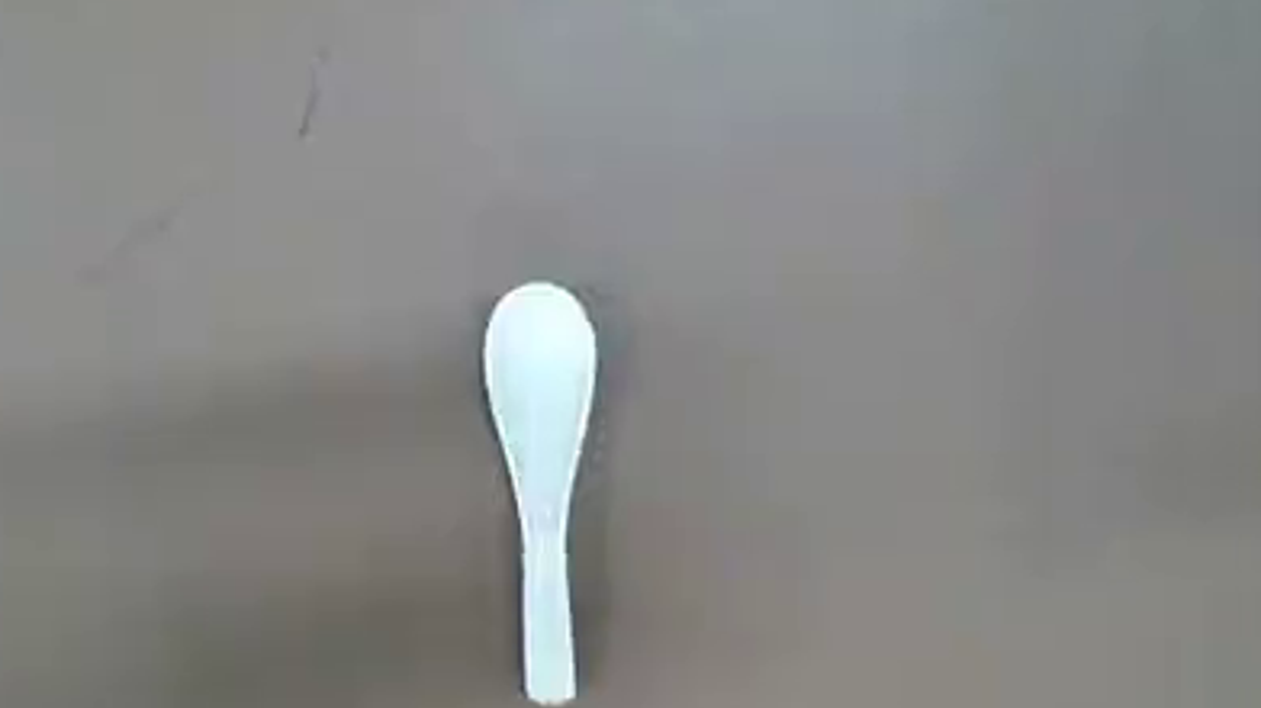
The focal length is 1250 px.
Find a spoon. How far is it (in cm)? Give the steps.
Position in the image: (538, 339)
Edge pixels: (540, 284), (540, 703)
Size in pixels = 703 - 284 = 419 px
True size: about 14.0 cm
Distance from the camera = focal length * true size / size in pixels = 1250 * 14.0 / 419 = 41.8 cm
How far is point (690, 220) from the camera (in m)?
0.402
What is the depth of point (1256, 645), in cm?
41.7
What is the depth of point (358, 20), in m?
0.395
